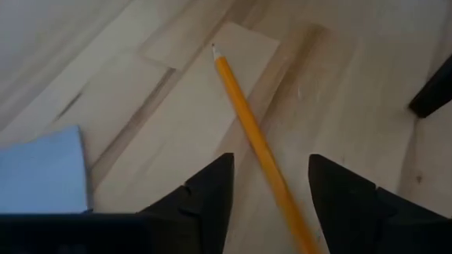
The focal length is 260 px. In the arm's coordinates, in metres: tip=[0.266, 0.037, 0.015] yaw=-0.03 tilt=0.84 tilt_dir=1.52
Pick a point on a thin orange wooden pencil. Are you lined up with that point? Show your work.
Thin orange wooden pencil: pixel (254, 140)
Going straight down, the gripper lands at: (271, 181)
Offset right in the picture ≈ -0.009 m
Offset up in the picture ≈ 0.022 m
Picture right, in the arm's axes = (cos(yaw), sin(yaw)) = (cos(-0.03), sin(-0.03)) = (1.000, -0.030)
Picture up, in the arm's axes = (-sin(yaw), cos(yaw)) = (0.030, 1.000)
Move = offset right × picture right + offset up × picture up = -0.009 × (1.000, -0.030) + 0.022 × (0.030, 1.000) = (-0.008, 0.022) m
Goal = tip + move = (0.266, 0.037) + (-0.008, 0.022) = (0.258, 0.059) m
Length of the move = √((-0.008)² + 0.022²) = 0.023 m
Lined up (within 0.02 m)? 0.023 ≥ 0.02, so no
